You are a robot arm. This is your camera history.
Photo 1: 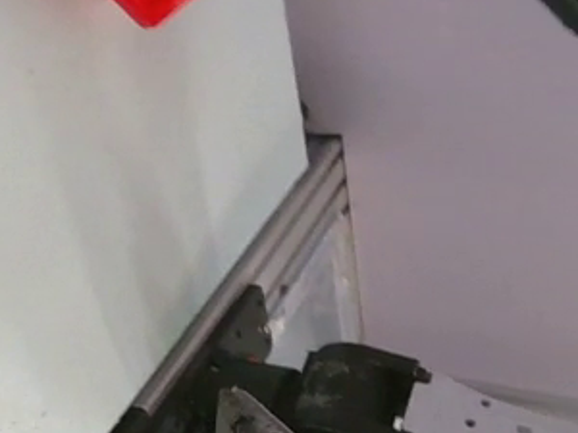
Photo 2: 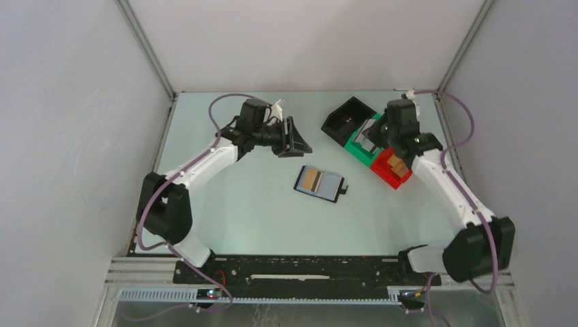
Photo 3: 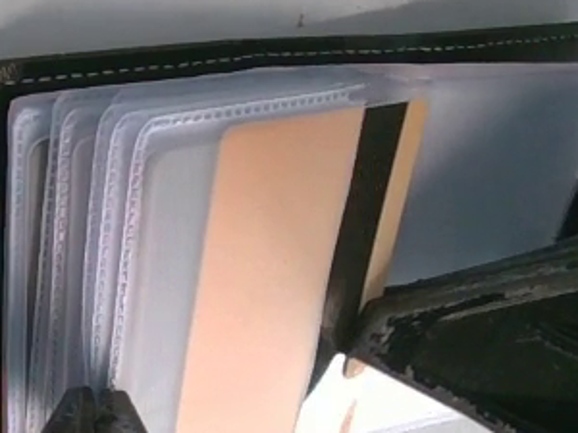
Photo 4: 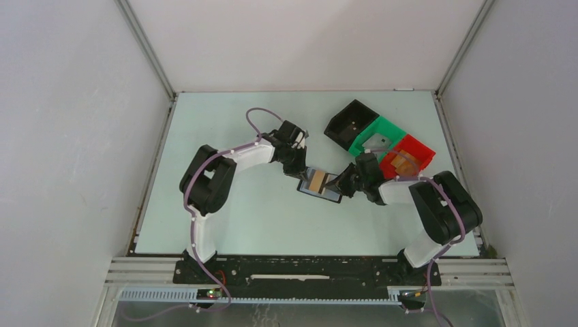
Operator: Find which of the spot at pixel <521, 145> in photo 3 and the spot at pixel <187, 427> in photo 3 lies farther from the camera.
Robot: spot at pixel <521, 145> in photo 3
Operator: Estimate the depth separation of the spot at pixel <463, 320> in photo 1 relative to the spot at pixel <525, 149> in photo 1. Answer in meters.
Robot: 0.123
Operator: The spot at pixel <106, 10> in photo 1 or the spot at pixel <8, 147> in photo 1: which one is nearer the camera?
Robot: spot at pixel <8, 147> in photo 1
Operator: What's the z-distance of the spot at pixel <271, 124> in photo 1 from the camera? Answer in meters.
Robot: 0.686
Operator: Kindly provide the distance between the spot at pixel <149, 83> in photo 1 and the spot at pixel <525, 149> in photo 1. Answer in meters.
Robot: 0.370
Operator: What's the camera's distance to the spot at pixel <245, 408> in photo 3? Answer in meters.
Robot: 0.170
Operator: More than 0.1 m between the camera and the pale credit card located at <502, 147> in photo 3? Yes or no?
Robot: Yes
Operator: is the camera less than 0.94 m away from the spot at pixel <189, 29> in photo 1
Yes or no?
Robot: Yes
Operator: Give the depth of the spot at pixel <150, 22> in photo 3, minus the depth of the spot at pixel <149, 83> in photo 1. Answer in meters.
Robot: -0.375
